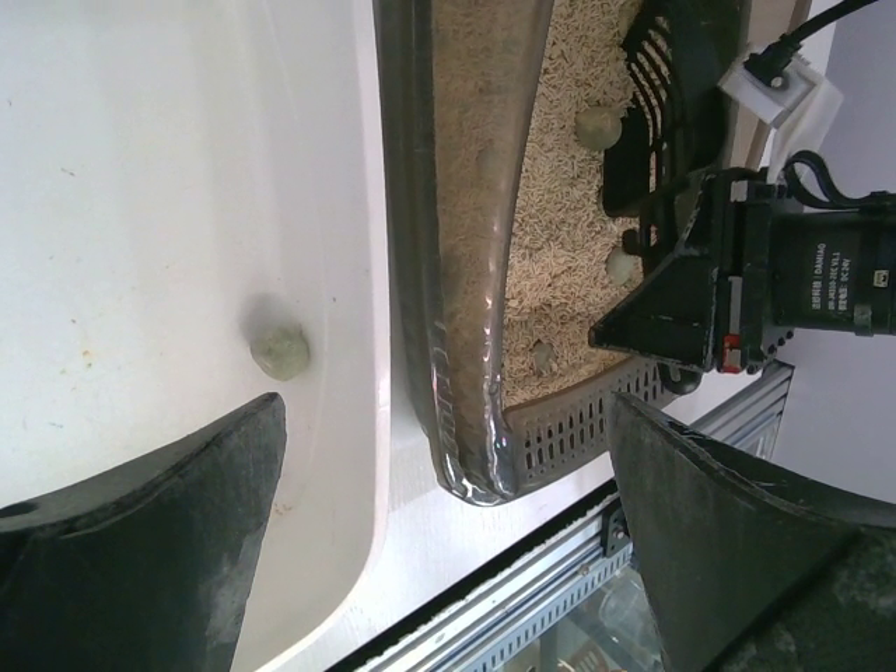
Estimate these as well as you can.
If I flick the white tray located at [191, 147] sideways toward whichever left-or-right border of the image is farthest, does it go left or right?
right
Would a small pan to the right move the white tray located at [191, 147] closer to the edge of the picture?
yes
